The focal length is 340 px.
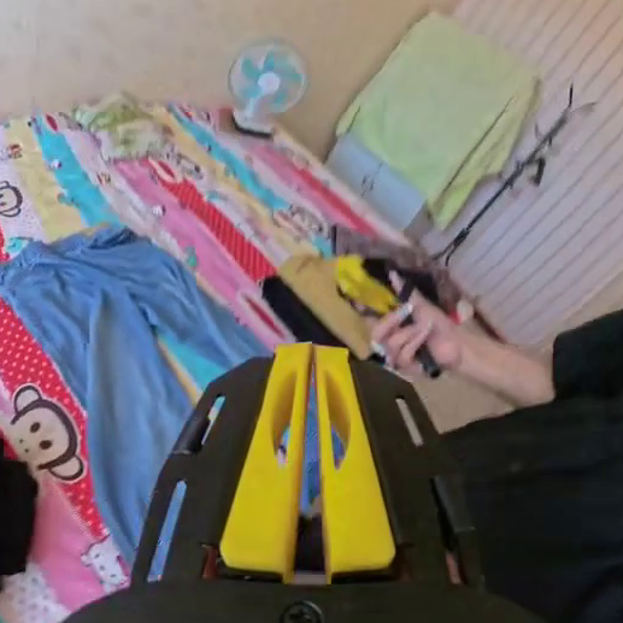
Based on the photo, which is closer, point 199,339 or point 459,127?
point 199,339

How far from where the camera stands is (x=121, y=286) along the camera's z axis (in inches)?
31.69

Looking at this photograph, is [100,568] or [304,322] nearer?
[100,568]

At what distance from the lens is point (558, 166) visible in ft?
6.869

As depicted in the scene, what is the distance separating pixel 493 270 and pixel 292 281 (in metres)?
2.367

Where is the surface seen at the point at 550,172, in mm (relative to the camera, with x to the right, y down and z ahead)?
(1819, -1127, 2147)

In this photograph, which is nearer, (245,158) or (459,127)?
(245,158)

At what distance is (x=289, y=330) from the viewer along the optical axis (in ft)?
3.314

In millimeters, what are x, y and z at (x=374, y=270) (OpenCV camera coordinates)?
(192, -128, 1035)

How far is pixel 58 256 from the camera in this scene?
756 millimetres

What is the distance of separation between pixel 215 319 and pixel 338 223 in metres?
0.851

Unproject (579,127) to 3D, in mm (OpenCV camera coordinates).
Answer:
(1982, -1464, 1891)

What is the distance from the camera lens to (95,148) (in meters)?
1.158

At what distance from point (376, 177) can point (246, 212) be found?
170.4 cm

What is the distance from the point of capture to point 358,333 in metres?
0.912

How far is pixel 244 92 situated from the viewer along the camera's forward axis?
1.621m

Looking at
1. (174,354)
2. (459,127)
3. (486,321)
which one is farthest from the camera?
(486,321)

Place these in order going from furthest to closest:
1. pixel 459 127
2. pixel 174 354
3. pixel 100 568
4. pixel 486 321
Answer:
pixel 486 321 > pixel 459 127 > pixel 174 354 > pixel 100 568

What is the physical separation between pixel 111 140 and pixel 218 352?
106.8cm

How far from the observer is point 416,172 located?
244.4 cm

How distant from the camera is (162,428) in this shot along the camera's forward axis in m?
0.646

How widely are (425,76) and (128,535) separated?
303.6 cm

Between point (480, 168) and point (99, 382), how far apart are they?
269.7cm
